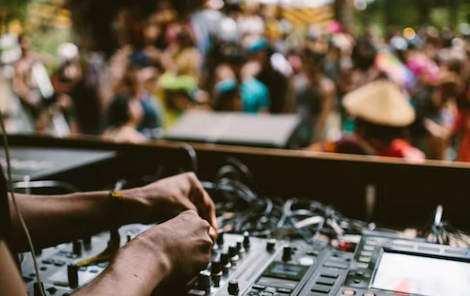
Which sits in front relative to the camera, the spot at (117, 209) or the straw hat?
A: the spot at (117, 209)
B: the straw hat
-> A: the spot at (117, 209)
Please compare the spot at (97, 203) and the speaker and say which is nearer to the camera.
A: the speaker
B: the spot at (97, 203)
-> B: the spot at (97, 203)
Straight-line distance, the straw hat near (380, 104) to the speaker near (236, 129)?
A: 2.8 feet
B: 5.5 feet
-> A: 2.8 feet
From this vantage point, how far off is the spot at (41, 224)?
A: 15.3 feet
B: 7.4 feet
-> B: 7.4 feet
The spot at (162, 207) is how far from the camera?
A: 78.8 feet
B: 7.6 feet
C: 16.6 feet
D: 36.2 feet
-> B: 7.6 feet
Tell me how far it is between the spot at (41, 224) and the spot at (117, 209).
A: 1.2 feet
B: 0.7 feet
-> B: 0.7 feet
